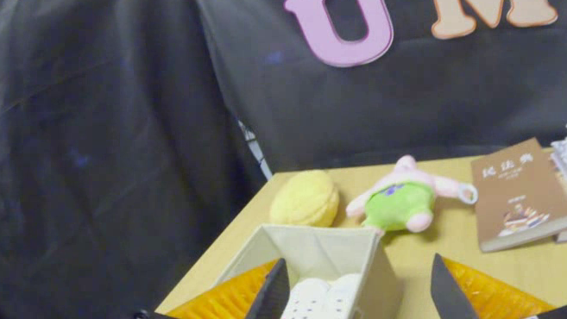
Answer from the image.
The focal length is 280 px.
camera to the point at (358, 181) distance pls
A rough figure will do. 0.76 m from the camera.
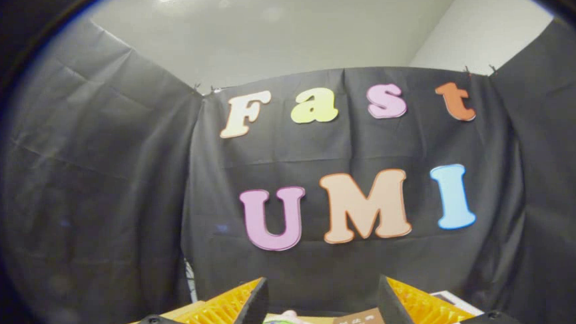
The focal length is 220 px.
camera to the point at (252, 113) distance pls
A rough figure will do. 1.23 m from the camera.
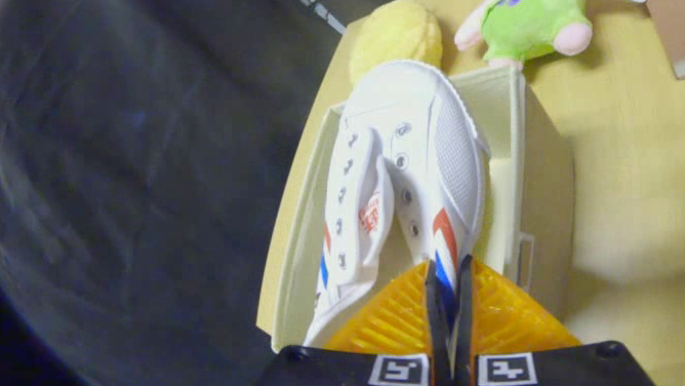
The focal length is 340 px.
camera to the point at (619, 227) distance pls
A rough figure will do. 0.24 m from the camera.
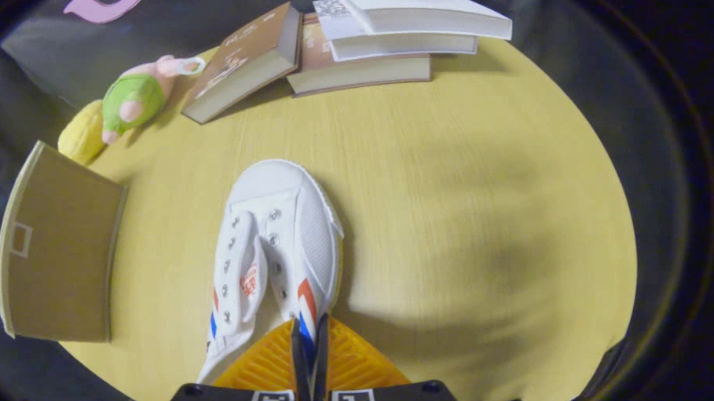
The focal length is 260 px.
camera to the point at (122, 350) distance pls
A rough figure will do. 0.17 m from the camera.
